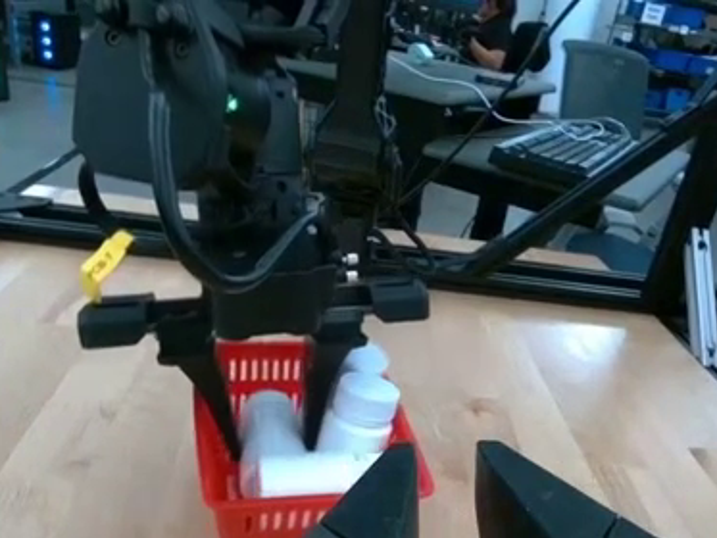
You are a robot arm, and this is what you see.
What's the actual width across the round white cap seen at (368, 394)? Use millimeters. 35 millimeters wide.
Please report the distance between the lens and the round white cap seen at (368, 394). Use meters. Looks like 0.344 meters.
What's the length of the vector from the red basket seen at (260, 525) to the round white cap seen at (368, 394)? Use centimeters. My estimate is 8.9 centimeters.
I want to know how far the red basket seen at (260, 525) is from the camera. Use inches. 12.3 inches, roughly.
